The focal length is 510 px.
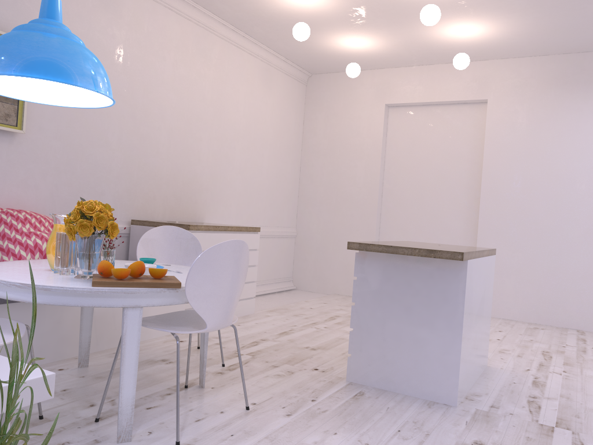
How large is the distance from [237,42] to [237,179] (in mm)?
1494

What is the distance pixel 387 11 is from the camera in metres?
4.76

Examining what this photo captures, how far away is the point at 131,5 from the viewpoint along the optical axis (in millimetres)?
4316

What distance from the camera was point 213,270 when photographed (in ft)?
7.21

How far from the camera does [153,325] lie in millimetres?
2218

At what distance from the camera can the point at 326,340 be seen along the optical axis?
4106 millimetres

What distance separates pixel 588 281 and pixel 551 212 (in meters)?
0.81

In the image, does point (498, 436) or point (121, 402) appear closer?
point (121, 402)

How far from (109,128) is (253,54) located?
90.4 inches

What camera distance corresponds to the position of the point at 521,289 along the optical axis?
567 cm

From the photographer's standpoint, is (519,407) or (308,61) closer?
(519,407)

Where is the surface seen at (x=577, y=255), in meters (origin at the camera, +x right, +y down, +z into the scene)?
(2.96, 0.34, 5.41)

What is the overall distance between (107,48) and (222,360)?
2659 millimetres

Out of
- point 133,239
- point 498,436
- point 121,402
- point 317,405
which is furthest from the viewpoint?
point 133,239

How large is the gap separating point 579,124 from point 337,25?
2.77 meters

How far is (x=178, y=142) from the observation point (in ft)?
16.1

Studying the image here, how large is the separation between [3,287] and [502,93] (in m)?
5.43

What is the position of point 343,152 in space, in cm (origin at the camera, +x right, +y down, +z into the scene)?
(62, -92, 675)

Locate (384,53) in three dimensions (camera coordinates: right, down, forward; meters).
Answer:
(1.02, -1.96, 5.95)

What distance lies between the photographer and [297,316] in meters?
5.01

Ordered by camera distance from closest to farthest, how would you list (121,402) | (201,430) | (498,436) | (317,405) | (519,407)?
(121,402)
(201,430)
(498,436)
(317,405)
(519,407)

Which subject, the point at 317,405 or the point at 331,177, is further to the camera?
the point at 331,177

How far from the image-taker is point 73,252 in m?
2.34
